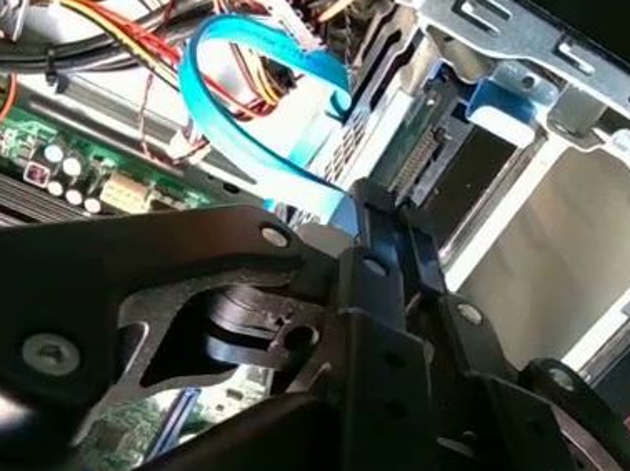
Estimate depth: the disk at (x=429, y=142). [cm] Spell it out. Seventeen centimetres
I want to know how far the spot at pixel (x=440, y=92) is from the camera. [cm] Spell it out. Seventeen centimetres
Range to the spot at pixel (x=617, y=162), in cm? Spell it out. Twenty-four centimetres
